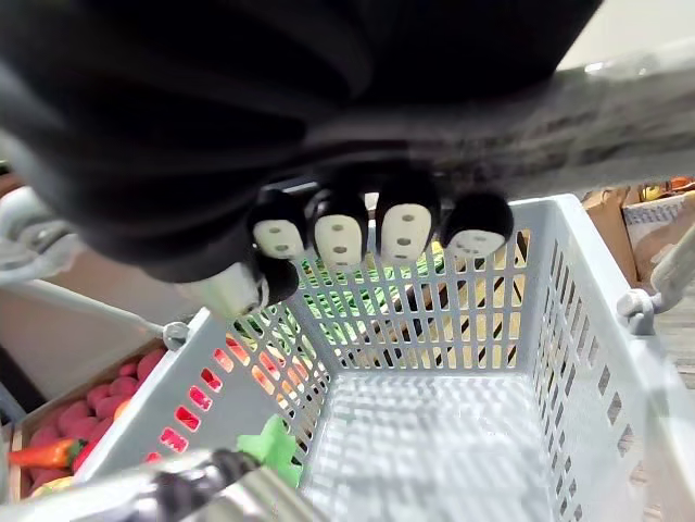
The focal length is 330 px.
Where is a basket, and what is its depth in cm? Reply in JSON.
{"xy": [445, 388], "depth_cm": 34.7}
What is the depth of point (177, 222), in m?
0.06
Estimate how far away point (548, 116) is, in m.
0.06
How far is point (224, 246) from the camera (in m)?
0.08
